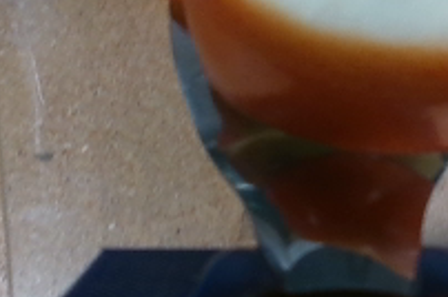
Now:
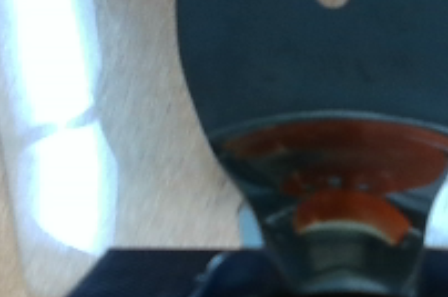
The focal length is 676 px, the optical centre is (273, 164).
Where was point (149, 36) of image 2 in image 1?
[163, 160]
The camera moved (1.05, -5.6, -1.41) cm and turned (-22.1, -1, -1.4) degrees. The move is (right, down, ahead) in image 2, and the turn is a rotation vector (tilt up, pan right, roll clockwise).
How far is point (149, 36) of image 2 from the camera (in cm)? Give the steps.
In image 1: (163, 160)
Lens distortion: small
Corrected for the turn = (163, 160) rotated by (22.1, 1, 1.4) degrees = (170, -118)
Disparity in y = -118 - 36 = -154 px
Pixels from centre = -118 - 164 = -282 px
Depth = (focal length · move down - pixels from centre · move ahead) / disparity = (676 · (-5.6) - (-282) · (-1.41)) / (-154) = (-3785.6 - 397.62) / (-154) = -4183.22 / (-154) = 27.2 cm
